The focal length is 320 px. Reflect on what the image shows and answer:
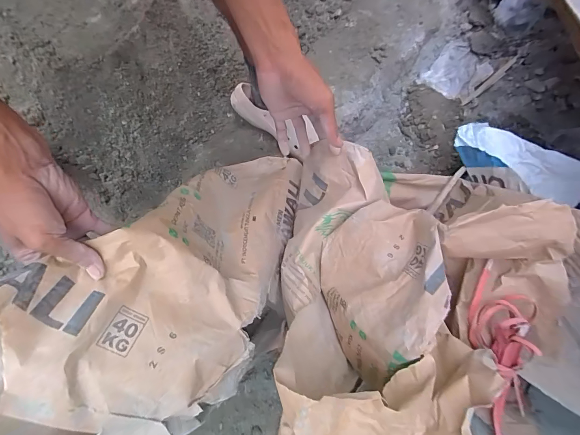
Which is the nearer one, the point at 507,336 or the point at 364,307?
the point at 364,307

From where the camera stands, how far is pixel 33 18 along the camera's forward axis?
787 millimetres

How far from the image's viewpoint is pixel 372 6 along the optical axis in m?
0.92

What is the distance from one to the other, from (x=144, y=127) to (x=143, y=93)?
7.5 centimetres

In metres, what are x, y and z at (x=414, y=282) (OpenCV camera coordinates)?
(0.153, 0.082, 0.397)

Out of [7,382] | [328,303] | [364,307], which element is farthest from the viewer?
[328,303]

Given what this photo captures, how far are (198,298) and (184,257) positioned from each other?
52 millimetres

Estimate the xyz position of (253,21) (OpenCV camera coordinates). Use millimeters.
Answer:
(-40, -210, 354)

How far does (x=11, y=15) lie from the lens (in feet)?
2.54

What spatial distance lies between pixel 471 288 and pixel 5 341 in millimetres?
587

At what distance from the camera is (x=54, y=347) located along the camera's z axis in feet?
0.91

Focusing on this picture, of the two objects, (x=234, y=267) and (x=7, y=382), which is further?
(x=234, y=267)

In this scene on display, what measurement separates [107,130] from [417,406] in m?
0.82

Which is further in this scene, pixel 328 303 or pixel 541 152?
pixel 541 152

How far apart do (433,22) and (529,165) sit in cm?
48.5

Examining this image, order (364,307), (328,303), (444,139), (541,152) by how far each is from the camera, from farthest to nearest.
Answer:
1. (444,139)
2. (541,152)
3. (328,303)
4. (364,307)

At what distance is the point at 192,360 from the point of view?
343 mm

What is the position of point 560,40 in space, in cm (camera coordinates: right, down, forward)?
(70.2, -45.7, 87.6)

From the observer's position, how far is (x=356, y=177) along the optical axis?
0.47 m

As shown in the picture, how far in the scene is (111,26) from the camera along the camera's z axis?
2.497 feet

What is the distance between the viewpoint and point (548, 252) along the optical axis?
0.45m

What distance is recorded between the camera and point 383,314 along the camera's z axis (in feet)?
1.32

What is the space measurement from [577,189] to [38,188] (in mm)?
865
